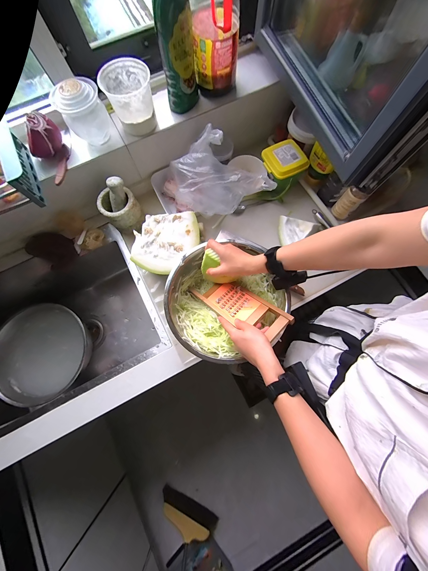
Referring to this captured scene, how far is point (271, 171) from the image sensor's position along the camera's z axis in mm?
631

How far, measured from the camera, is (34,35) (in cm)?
44.1

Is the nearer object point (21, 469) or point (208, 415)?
point (21, 469)

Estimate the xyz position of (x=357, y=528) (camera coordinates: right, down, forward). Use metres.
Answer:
(0.159, 0.269, 0.233)

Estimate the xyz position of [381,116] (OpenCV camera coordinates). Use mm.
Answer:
(264, -265, 332)

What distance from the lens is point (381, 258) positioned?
29.1 centimetres

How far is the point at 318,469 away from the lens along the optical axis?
0.272 metres

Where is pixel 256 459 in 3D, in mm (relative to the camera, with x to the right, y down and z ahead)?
(281, 1136, 1379)

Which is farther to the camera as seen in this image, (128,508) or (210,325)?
(128,508)

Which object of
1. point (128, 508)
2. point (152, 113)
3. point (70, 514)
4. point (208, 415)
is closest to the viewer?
point (152, 113)

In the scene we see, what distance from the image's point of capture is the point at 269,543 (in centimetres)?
117.8

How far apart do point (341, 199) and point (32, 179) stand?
82.5 cm

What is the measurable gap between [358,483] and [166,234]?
57.3 centimetres

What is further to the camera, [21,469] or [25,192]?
[21,469]

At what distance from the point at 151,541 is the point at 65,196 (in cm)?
161.7

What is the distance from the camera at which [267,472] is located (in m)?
1.361

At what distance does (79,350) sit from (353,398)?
799mm

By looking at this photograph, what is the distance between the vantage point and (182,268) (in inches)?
20.61

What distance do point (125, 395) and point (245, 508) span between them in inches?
50.39

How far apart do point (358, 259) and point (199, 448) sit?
1.453m

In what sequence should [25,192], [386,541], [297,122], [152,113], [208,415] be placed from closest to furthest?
[386,541], [25,192], [152,113], [297,122], [208,415]

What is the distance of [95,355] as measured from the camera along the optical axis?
777 mm

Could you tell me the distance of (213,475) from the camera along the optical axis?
1247 mm
